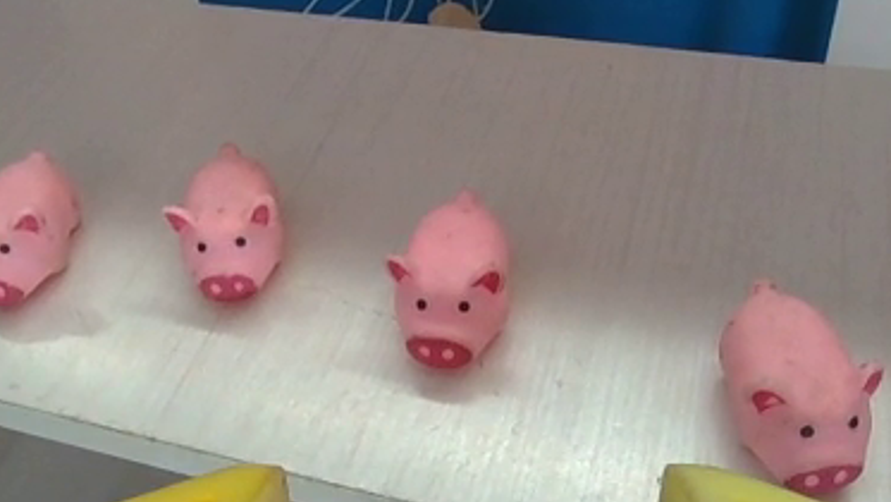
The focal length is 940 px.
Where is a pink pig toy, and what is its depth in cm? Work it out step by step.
Location: (796, 393)
Endpoints: (725, 331), (864, 454)
Size in the image = sqrt((864 - 725)^2 + (454 - 331)^2) = 186 px
Physical size: about 4.2 cm
Depth = focal length * physical size / size in the image = 940 * 4.2 / 186 = 21.2 cm
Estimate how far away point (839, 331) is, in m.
0.256
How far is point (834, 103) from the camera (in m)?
0.323
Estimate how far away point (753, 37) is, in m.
0.549
